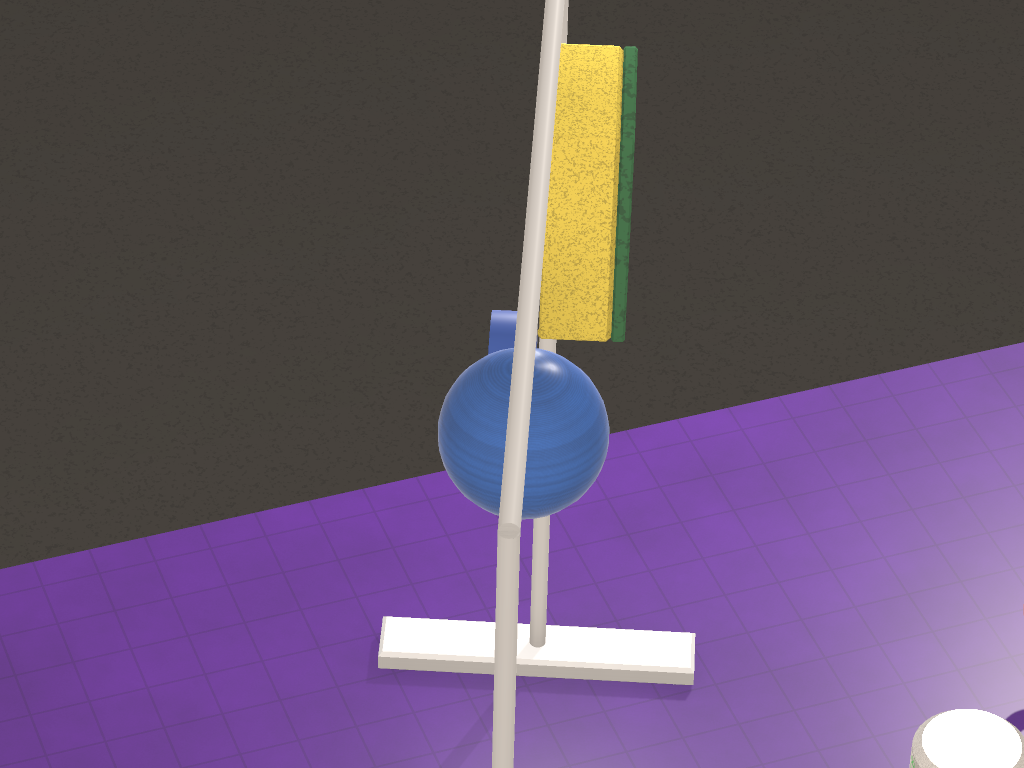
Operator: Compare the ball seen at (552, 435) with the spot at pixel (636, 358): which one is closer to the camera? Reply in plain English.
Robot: Depth-wise, of the ball seen at (552, 435) and the spot at pixel (636, 358), the nearer is the ball seen at (552, 435).
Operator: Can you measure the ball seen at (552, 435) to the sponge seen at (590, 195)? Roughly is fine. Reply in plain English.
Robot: The direct distance between the ball seen at (552, 435) and the sponge seen at (590, 195) works out to 18 cm.
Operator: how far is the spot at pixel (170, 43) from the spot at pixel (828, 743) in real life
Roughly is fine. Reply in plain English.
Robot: The direct distance between the spot at pixel (828, 743) and the spot at pixel (170, 43) works out to 190 cm.
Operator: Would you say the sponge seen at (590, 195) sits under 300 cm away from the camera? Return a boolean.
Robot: True
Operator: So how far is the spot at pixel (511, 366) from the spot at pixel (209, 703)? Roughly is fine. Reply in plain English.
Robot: The straight-line distance between the spot at pixel (511, 366) and the spot at pixel (209, 703) is 51 cm.
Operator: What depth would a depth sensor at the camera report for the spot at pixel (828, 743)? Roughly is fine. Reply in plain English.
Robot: The camera sees the spot at pixel (828, 743) at a depth of 193 cm.
